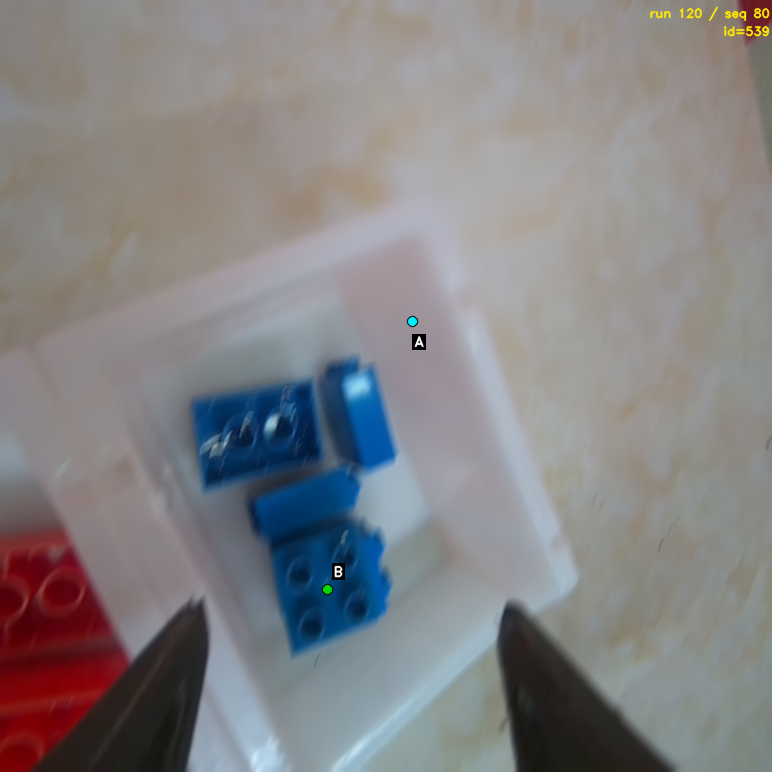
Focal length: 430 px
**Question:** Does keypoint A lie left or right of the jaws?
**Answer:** right

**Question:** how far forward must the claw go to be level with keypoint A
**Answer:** 90 millimetres

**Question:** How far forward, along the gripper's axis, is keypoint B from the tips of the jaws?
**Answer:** 42 millimetres

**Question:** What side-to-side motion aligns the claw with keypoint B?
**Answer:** left by 8 millimetres

